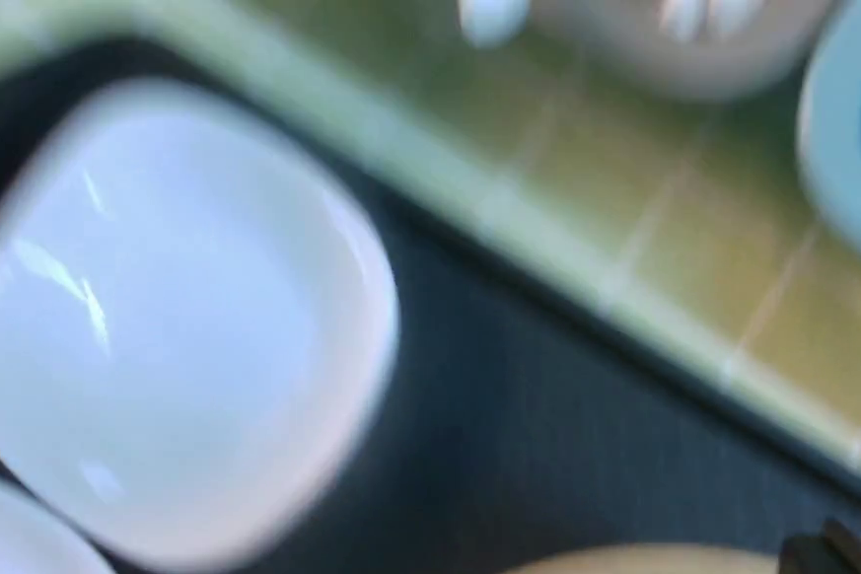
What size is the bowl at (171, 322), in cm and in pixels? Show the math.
Physical span ≈ 15.0 cm
Edges: (49, 505), (303, 152)
Span in pixels = √((303 − 49)² + (505 − 152)²) = 435 px
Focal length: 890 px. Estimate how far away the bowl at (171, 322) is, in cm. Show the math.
Distance from the camera = focal length × physical span ÷ span in pixels = 890 × 15.0 ÷ 435 = 30.7 cm
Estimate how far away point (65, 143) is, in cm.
33.2
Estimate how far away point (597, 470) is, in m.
0.299
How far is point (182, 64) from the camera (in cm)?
33.4
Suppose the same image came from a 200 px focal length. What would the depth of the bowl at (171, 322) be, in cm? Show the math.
Distance from the camera = focal length × physical span ÷ span in pixels = 200 × 15.0 ÷ 435 = 6.9 cm
